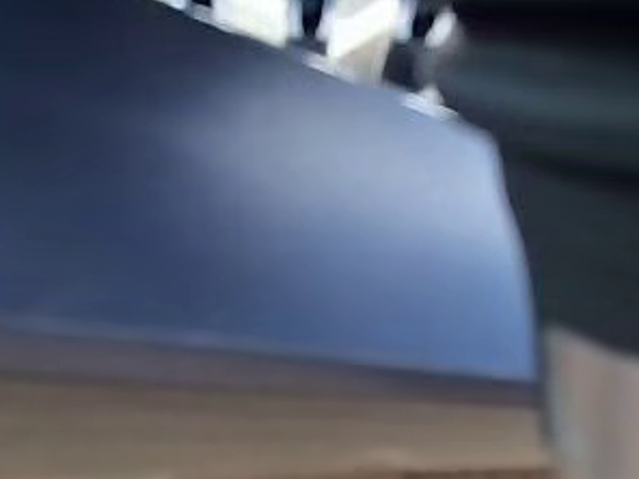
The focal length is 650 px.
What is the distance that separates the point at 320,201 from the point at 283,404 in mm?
33

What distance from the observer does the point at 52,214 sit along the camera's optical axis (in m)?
0.068

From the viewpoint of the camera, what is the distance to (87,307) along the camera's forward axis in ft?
0.224

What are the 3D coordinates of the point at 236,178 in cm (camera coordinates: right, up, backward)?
(-1.1, 0.8, -8.1)

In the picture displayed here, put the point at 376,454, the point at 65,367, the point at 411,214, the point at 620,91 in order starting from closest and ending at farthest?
the point at 620,91, the point at 65,367, the point at 411,214, the point at 376,454

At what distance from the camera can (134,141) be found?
0.074 meters

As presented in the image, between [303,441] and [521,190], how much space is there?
7.3cm

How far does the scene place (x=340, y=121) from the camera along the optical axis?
9.0cm

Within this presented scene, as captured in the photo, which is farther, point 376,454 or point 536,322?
point 376,454

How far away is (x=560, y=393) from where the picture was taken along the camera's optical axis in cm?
7.0

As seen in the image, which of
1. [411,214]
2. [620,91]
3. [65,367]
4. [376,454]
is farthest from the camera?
[376,454]

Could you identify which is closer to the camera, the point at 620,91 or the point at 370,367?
the point at 620,91

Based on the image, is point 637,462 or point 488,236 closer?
point 637,462

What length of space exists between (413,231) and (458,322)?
0.015 meters

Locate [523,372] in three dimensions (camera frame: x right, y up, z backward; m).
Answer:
(0.031, -0.020, -0.104)

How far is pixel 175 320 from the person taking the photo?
0.073 meters

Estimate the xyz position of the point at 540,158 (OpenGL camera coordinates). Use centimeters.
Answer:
(2.0, 0.7, -5.9)

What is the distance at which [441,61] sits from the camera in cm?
6.1

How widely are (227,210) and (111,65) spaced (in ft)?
0.070

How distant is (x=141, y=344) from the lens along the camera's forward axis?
0.073 meters

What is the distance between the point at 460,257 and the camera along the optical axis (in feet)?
0.331

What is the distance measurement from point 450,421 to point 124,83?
0.274 ft

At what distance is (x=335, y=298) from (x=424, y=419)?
0.142 feet
